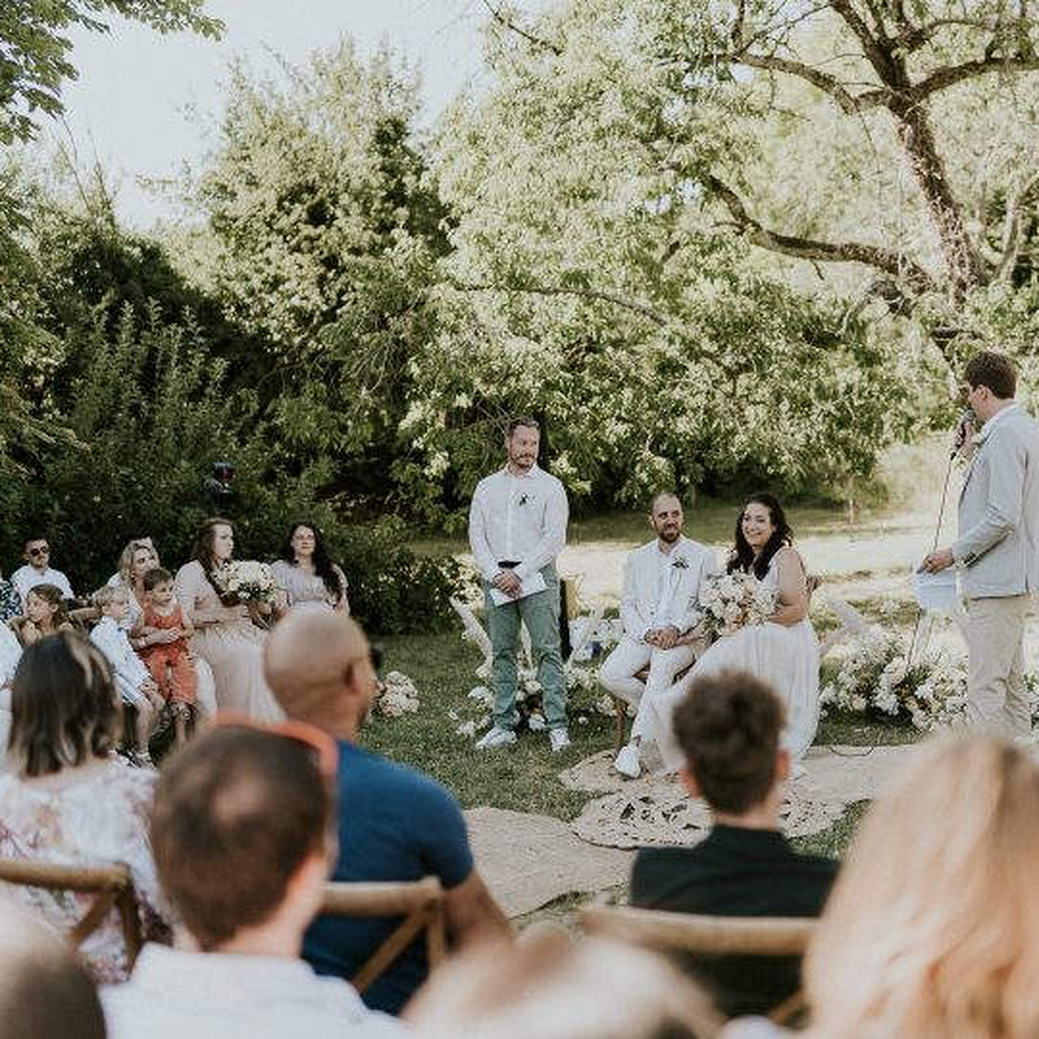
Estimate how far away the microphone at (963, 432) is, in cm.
791.8
